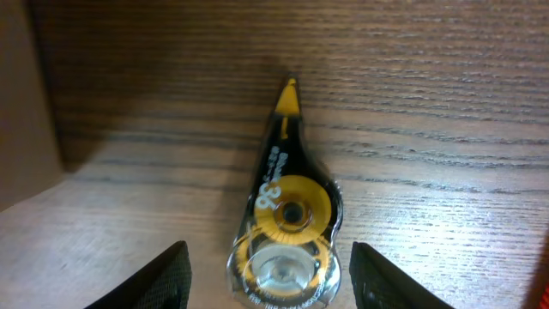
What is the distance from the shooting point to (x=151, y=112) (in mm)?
110

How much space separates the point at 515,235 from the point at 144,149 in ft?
0.519

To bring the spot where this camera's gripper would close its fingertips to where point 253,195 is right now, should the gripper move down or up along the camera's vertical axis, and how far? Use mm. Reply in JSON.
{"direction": "up", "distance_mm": 20}

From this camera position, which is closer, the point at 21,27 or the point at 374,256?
the point at 374,256

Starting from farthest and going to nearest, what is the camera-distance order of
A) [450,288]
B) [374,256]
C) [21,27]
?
[450,288], [21,27], [374,256]

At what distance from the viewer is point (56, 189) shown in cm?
12.4

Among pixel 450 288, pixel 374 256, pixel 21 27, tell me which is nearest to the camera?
pixel 374 256

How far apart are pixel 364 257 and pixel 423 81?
65mm

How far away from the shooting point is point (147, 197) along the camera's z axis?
122mm

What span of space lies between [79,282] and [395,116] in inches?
6.62

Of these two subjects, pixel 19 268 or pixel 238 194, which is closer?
pixel 238 194

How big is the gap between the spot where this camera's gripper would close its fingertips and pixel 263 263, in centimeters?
1.1

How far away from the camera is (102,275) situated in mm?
137

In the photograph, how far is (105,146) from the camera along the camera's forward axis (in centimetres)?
11.6

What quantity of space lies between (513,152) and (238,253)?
0.111 meters

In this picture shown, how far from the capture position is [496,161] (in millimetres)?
106

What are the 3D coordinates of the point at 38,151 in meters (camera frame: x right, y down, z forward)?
(-0.094, -0.001, 0.111)

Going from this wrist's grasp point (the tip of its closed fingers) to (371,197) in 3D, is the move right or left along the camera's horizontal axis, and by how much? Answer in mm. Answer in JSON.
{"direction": "right", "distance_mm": 41}

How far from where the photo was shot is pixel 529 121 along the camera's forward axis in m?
0.101

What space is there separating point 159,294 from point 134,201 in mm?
64

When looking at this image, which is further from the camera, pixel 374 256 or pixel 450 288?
pixel 450 288

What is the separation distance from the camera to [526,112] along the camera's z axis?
0.328 feet

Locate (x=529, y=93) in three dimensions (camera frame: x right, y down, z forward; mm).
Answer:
(91, -21, 98)

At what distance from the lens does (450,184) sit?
110 millimetres

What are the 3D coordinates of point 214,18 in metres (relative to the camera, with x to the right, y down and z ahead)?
(-0.020, -0.048, 0.098)

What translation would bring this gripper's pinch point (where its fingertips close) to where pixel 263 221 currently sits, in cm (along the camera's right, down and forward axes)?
(-0.3, -1.0, 0.7)

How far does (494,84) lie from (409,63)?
0.102 ft
